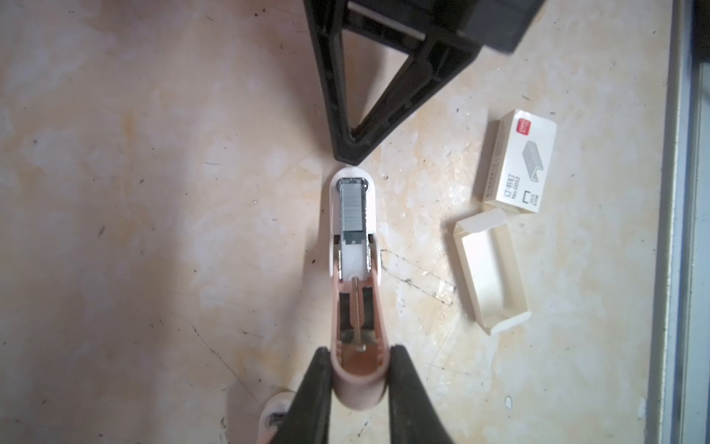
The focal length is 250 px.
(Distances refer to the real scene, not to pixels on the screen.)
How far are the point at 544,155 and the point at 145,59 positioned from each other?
245mm

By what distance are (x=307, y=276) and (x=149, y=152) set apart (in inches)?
4.50

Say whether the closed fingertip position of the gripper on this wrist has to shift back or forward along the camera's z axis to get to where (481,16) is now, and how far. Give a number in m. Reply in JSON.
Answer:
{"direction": "back", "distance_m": 0.028}

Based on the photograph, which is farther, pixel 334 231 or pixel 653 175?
pixel 653 175

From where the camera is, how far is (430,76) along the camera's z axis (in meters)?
0.095

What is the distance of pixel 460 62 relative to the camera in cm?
8.9

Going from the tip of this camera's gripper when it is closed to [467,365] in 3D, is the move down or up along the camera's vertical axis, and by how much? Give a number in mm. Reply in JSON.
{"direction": "down", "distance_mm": 39}

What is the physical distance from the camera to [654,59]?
183mm

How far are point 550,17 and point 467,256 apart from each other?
0.167m

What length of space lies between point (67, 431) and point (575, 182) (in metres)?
0.344

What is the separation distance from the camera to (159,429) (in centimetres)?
14.6

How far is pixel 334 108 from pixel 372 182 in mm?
54

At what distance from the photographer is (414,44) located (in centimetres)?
9.2

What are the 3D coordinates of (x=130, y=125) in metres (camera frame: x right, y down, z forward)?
(-0.133, -0.050, 0.145)

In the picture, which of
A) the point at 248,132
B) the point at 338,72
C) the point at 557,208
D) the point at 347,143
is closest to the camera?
the point at 338,72

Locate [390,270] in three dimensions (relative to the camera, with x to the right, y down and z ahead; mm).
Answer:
(19, 31, 161)

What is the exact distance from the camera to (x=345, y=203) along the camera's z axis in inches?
5.49

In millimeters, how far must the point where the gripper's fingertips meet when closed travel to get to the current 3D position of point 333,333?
14

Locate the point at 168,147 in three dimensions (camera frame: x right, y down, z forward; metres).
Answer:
(-0.113, -0.039, 0.147)

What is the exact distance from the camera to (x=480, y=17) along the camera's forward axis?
6.6cm

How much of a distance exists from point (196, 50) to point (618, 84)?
28.4 centimetres

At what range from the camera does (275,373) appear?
0.501ft

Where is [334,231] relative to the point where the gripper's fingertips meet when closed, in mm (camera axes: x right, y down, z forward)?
(-15, -44, 56)

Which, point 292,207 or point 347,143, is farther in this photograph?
point 292,207

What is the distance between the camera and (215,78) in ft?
0.494

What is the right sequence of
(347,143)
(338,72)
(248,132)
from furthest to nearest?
(248,132)
(347,143)
(338,72)

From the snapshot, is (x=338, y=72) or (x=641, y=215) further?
(x=641, y=215)
